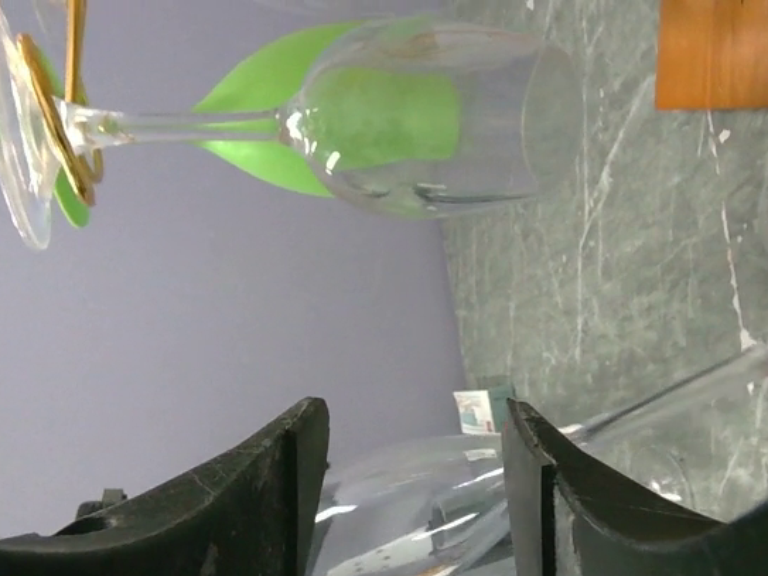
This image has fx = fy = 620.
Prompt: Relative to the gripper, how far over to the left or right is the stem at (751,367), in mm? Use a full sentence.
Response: For the fingers to line up with the stem at (751,367), the hand should shift 190 millimeters right.

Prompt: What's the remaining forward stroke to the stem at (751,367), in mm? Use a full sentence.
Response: The gripper's remaining advance to be level with the stem at (751,367) is 138 millimeters.

